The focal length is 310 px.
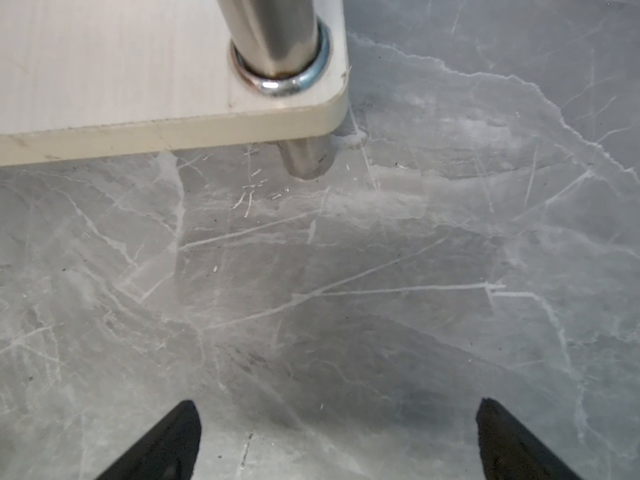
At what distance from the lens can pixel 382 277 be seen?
0.473 feet

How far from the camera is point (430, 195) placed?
0.492ft

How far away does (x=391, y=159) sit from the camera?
0.509 ft

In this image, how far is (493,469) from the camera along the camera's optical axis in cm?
8.3

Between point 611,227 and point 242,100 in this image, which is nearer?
point 242,100

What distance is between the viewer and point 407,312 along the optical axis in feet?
0.460

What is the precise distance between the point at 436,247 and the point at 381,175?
43 millimetres

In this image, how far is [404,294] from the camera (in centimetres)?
14.2

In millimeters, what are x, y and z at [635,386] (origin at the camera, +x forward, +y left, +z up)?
(126, -139, -60)

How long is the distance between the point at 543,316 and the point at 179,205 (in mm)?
182

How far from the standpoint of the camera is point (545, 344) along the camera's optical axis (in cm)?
13.3

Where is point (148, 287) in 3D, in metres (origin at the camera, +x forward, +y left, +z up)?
(0.152, 0.082, -0.021)

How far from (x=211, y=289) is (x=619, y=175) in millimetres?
208

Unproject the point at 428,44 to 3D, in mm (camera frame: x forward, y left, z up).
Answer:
(166, -61, 101)

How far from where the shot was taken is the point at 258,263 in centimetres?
15.0

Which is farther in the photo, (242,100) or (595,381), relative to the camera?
(595,381)

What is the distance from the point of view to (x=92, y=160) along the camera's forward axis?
0.550 feet

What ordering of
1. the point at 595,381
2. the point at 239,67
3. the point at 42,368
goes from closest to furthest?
the point at 239,67 < the point at 595,381 < the point at 42,368

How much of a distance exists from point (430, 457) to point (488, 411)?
0.059 meters

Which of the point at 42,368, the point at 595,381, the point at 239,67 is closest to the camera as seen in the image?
the point at 239,67

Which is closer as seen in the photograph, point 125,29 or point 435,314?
point 125,29

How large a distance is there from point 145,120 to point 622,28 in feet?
0.792

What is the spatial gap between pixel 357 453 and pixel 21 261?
0.182 meters
